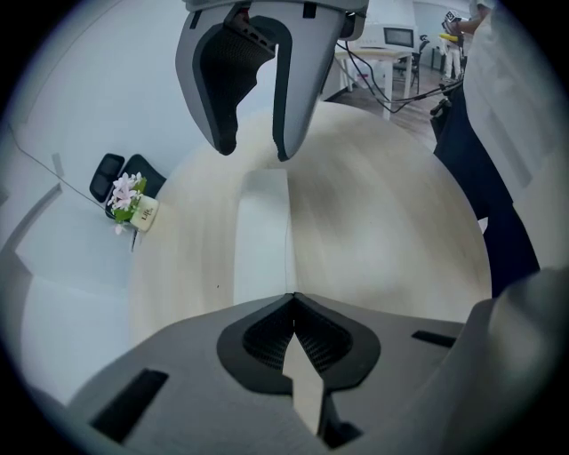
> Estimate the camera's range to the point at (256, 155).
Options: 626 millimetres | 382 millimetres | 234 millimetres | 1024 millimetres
234 millimetres
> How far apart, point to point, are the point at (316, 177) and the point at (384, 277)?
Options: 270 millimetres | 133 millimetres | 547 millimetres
133 millimetres
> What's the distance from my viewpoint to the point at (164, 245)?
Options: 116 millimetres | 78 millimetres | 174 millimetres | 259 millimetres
259 millimetres
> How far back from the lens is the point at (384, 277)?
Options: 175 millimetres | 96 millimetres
96 millimetres
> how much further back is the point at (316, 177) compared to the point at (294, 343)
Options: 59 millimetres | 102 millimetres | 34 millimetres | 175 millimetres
59 millimetres
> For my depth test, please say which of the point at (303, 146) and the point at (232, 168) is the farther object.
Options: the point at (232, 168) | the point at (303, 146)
the point at (232, 168)
